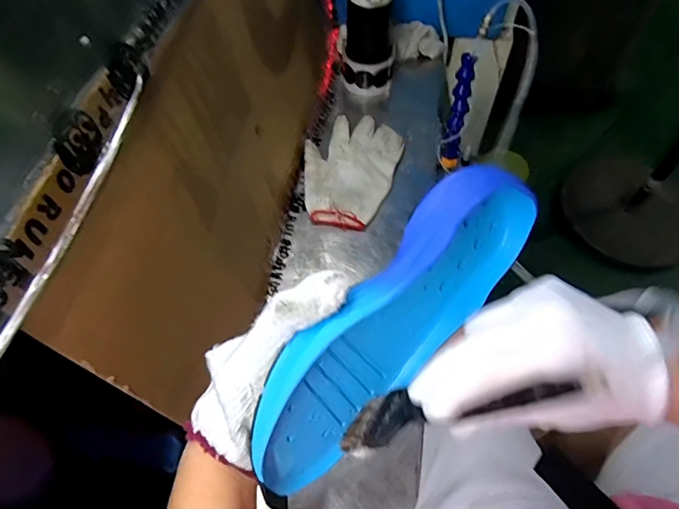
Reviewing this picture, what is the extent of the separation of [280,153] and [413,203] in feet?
0.628

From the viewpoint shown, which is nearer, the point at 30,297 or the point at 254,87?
the point at 30,297

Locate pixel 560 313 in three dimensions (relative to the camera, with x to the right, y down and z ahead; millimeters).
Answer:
(116, 31, 243)

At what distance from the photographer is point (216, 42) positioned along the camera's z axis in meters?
0.402

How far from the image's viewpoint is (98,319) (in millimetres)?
281

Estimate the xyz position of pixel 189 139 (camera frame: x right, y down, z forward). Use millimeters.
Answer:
(-117, -90, 361)

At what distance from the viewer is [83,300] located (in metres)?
0.266

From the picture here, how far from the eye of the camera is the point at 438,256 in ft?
0.987

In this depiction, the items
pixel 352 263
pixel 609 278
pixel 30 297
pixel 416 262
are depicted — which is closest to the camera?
pixel 30 297

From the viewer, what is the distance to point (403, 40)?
2.547 ft

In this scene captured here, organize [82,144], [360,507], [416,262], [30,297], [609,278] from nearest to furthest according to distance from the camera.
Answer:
[30,297] < [82,144] < [416,262] < [360,507] < [609,278]

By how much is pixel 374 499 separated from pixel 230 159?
0.357 metres

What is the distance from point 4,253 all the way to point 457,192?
248 millimetres

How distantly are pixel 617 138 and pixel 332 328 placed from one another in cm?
197.8

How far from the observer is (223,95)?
0.420m

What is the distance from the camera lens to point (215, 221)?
41.8cm

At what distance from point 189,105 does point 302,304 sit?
20.3cm

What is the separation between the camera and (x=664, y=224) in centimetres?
137.6

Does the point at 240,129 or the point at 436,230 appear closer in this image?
the point at 436,230

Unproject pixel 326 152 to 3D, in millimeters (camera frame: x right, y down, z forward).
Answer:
(-20, -151, 682)

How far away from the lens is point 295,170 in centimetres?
65.6

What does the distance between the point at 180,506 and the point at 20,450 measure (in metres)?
0.274

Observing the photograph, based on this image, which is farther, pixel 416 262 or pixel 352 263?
pixel 352 263
